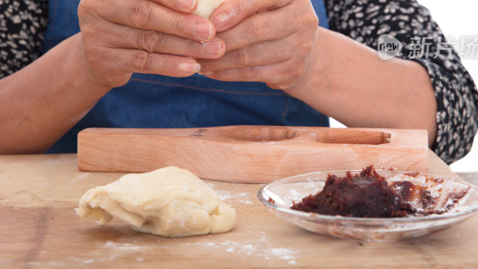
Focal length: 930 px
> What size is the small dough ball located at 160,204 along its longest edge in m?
0.105
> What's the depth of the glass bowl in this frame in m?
0.588
